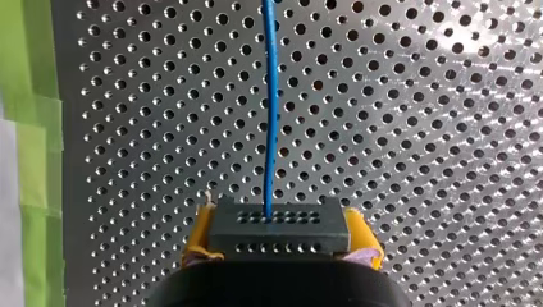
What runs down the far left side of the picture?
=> Strips of green tape
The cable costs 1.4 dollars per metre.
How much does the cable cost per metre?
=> The cable costs 1.4 dollars per metre.
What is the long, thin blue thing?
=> A blue cable or wire
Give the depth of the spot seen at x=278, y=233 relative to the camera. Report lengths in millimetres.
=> ~109 mm
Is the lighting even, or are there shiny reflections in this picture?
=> There are bright, shiny reflections on the metal, especially toward the right.
